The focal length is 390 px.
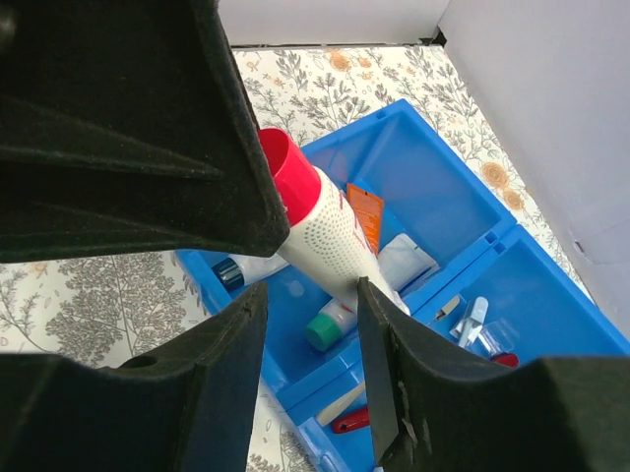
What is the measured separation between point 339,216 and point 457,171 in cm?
24.5

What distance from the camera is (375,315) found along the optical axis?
10.8cm

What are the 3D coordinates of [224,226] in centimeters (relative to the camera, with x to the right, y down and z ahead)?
(-2.3, -0.4, 10.0)

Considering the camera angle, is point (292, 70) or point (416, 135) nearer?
point (416, 135)

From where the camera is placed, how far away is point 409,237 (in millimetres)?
421

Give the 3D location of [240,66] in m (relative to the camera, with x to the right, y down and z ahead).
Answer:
(-0.092, -0.216, 0.476)

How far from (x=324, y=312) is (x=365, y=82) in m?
0.336

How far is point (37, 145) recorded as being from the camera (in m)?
0.063

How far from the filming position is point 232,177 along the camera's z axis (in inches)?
3.55

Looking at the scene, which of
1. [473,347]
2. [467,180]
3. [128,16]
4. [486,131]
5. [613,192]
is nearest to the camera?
[128,16]

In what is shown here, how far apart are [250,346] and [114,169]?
6.1 centimetres

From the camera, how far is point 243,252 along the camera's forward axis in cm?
10.9

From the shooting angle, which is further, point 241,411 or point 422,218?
point 422,218

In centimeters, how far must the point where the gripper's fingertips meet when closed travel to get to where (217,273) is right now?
19.8

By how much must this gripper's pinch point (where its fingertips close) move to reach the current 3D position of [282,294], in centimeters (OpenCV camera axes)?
(-3.0, 3.1, 21.2)

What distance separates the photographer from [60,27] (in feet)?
0.199

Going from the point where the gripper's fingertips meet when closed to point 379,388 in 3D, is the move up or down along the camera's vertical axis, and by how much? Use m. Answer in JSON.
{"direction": "down", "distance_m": 0.019}

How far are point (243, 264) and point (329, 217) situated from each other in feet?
0.745

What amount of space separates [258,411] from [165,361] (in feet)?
0.893

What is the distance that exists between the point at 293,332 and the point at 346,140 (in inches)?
6.89

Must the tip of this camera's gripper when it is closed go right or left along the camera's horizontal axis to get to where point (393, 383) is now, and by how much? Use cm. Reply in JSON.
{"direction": "right", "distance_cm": 1.8}

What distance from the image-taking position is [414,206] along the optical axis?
0.396 meters

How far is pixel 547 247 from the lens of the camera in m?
0.474

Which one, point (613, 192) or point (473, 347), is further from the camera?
point (613, 192)

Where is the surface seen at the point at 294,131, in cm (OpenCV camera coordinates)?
(-2.4, -12.8, 45.4)

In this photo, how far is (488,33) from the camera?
1.772 ft

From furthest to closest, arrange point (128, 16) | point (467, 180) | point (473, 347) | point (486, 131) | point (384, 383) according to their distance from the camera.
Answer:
point (486, 131) > point (473, 347) > point (467, 180) > point (384, 383) > point (128, 16)
